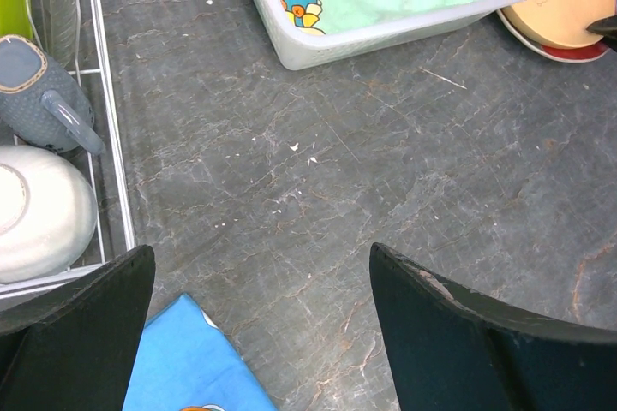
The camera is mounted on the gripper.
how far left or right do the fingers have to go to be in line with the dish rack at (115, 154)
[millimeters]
125 left
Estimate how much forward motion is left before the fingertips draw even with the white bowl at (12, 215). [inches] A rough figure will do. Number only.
3
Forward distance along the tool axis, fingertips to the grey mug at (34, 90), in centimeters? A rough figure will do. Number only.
15
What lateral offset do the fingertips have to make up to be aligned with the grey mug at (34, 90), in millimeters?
162 left
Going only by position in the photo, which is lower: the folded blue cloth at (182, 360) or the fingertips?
the folded blue cloth at (182, 360)
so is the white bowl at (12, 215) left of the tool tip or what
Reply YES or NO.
YES
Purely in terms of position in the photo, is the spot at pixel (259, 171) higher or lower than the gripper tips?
higher
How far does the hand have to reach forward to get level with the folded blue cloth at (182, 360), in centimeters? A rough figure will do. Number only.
2
